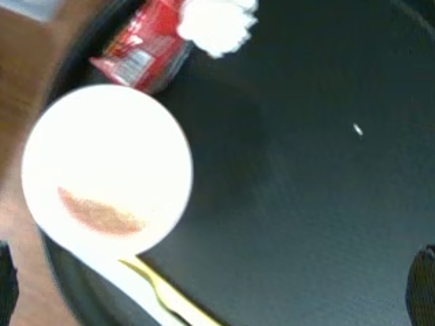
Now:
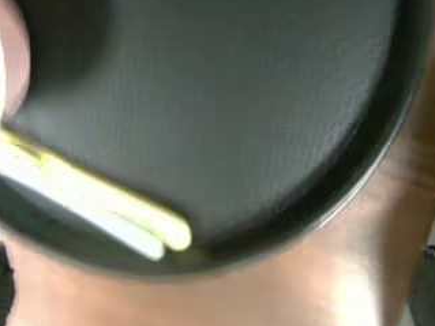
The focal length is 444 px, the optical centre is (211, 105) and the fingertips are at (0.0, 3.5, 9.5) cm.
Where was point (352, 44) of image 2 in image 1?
out of view
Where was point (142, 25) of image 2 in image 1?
[287, 185]
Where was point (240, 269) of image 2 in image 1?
out of view
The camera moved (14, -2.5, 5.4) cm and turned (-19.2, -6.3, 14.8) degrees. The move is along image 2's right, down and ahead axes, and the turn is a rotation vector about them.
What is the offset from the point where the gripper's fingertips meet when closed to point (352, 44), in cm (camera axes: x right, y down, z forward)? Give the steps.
Same point in image 1: out of view, so can't triangulate
Depth ~ 25.4 cm
Right of the camera = (x - centre x) * depth / focal length = (352 - 211) * 25.4 / 444 = 8.1 cm
Down from the camera = (y - centre y) * depth / focal length = (44 - 105) * 25.4 / 444 = -3.5 cm
Offset = (right, down, depth) - fingertips = (8.1, -3.5, 25.4) - (0.0, 3.5, 9.5) = (8.1, -7.0, 15.9) cm
Between the fingers? no
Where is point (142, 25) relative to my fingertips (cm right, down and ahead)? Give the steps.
Same point in image 1: (287, 185)
Lens distortion: small
Without the rotation = (287, 185) rotated by (19.2, 6.3, -14.8) degrees = (338, 7)
Shift in x = 338 - 142 = 196 px
Pixels from centre = 338 - 211 = 127 px
Depth = (focal length * move right - pixels from centre * move ahead) / shift = (444 * 14 - 127 * 5.4) / 196 = (6216 - 685.8) / 196 = 5530.2 / 196 = 28.2 cm
Right of the camera = (x - centre x) * depth / focal length = (142 - 211) * 28.2 / 444 = -4.4 cm
Down from the camera = (y - centre y) * depth / focal length = (25 - 105) * 28.2 / 444 = -5.1 cm
Offset = (right, down, depth) - fingertips = (-4.4, -5.1, 28.2) - (0.0, 3.5, 9.5) = (-4.4, -8.6, 18.7) cm
Between the fingers? no
